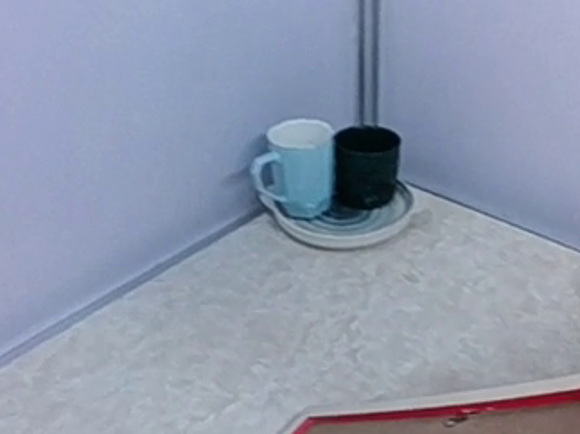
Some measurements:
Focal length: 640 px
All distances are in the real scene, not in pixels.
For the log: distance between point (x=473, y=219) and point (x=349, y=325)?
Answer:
10.5 inches
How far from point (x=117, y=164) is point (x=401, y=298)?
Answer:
13.9 inches
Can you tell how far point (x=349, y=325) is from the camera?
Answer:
26.2 inches
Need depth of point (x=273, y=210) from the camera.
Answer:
32.4 inches
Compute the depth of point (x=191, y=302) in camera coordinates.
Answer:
28.0 inches
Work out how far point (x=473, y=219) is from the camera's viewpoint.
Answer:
32.6 inches
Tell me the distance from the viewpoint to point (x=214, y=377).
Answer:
24.1 inches
